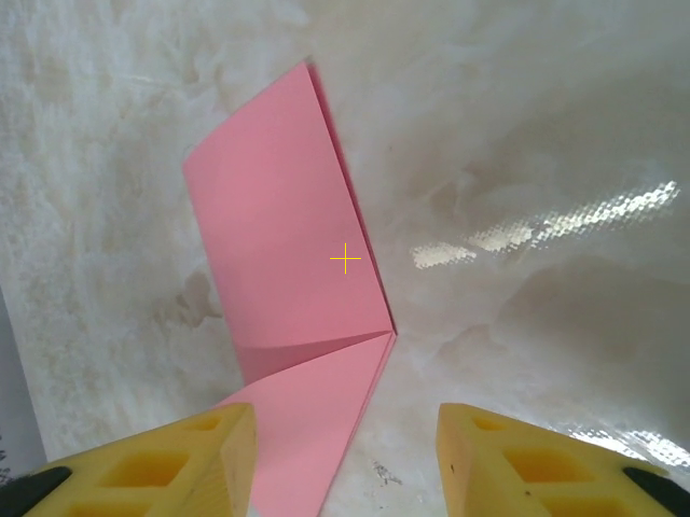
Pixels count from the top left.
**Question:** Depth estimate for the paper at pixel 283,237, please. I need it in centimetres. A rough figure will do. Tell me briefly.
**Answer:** That's 17 centimeters.

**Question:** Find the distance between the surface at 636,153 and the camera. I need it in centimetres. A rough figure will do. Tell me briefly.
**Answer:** 9 centimeters from the camera.

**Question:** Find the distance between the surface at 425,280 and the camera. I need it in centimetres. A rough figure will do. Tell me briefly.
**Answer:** Maybe 13 centimeters.

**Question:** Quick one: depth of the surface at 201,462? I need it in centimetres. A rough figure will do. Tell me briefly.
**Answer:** 7 centimeters.

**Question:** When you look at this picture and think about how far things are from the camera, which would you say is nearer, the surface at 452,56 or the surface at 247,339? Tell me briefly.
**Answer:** The surface at 452,56 is nearer.

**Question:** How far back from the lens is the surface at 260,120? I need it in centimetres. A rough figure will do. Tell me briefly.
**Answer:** Looks like 17 centimeters.

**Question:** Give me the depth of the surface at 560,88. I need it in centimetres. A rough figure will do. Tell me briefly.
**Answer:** 10 centimeters.

